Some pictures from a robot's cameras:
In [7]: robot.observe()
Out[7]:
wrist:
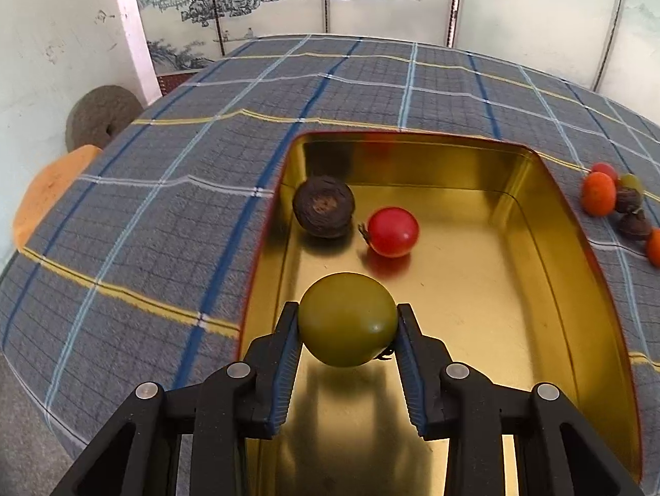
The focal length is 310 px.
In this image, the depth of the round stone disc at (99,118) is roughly 104.1 cm.
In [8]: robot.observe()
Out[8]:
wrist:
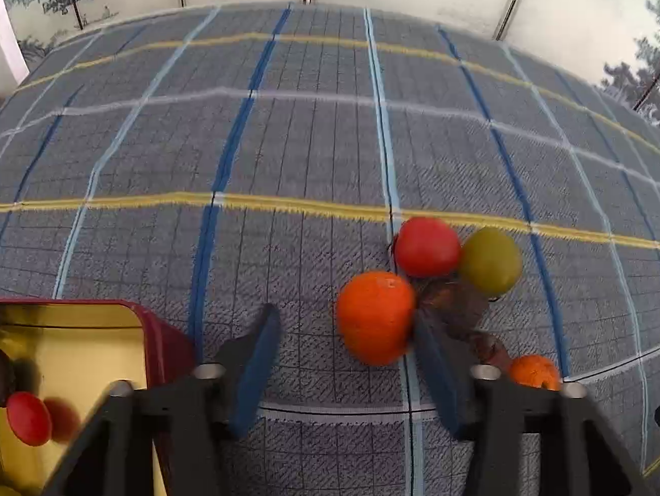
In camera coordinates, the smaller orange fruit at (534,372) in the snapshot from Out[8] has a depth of 11.7 cm.
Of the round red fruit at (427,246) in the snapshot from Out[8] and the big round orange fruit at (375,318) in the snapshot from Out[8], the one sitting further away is the round red fruit.
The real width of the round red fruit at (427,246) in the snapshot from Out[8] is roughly 3.4 cm.
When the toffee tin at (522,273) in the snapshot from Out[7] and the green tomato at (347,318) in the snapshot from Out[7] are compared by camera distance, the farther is the toffee tin.
